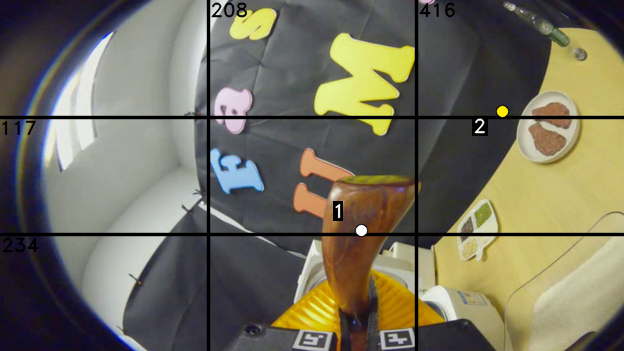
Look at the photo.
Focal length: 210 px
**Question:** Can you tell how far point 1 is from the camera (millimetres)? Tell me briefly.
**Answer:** 71 millimeters.

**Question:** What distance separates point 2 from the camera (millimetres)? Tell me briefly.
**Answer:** Maybe 405 millimeters.

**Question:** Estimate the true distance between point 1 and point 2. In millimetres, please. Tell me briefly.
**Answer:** Best guess: 694 millimeters.

